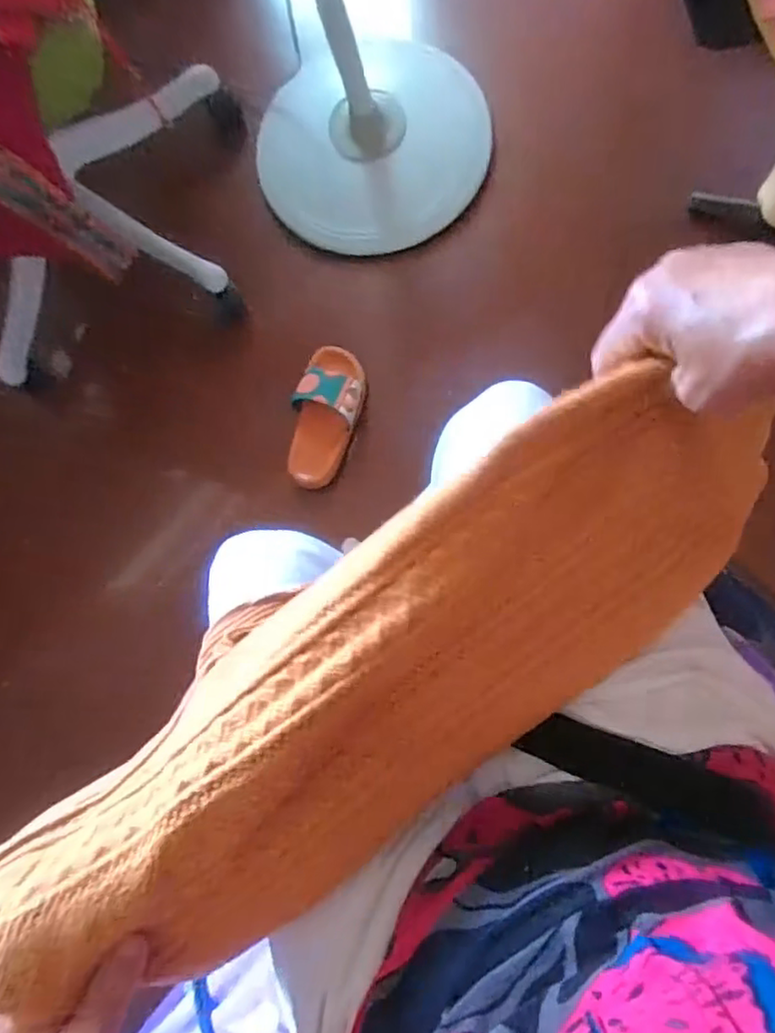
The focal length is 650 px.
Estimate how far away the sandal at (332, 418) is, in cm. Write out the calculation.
Endpoints: (348, 351), (298, 486)
Physical size ≈ 22.4 cm
Size in pixels = sqrt((348 - 298)^2 + (486 - 351)^2) = 144 px
Distance from the camera = focal length * physical size / size in pixels = 650 * 22.4 / 144 = 101.1 cm
